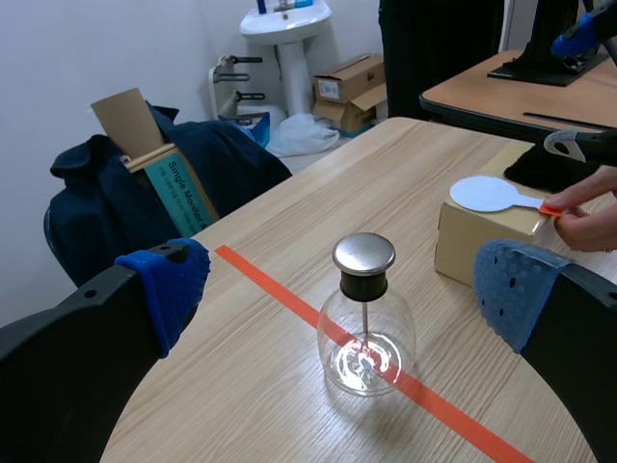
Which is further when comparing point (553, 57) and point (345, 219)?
point (553, 57)

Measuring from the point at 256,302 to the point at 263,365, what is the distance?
0.092 metres

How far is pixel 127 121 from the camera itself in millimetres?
588

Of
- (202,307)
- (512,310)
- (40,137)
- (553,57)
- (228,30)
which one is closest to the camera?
(512,310)

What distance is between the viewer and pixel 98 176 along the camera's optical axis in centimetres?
59.3

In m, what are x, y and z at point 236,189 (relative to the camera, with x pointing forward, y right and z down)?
(0.700, -0.138, -0.092)

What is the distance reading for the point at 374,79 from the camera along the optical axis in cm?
230.1

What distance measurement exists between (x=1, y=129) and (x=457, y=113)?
52.95 inches

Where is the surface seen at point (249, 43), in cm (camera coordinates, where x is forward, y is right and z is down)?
(242.2, -40.2, -126.0)

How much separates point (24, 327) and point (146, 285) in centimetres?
2.9

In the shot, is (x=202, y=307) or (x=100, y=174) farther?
(x=100, y=174)

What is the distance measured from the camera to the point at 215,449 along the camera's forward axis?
0.348 meters

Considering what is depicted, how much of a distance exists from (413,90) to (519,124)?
0.589 metres

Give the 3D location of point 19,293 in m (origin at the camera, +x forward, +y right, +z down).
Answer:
(1.361, -1.060, 0.197)

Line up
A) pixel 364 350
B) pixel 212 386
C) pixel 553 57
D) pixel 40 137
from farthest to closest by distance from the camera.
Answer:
pixel 40 137 → pixel 553 57 → pixel 212 386 → pixel 364 350

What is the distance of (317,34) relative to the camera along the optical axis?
2378mm

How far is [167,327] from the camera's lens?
0.099 metres

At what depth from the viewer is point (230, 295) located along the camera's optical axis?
0.496 m

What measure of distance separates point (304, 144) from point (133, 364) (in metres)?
2.279

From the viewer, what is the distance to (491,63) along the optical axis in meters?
1.019

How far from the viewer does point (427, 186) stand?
62.3 centimetres

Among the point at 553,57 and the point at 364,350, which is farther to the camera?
the point at 553,57

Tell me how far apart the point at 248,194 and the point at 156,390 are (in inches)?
16.05
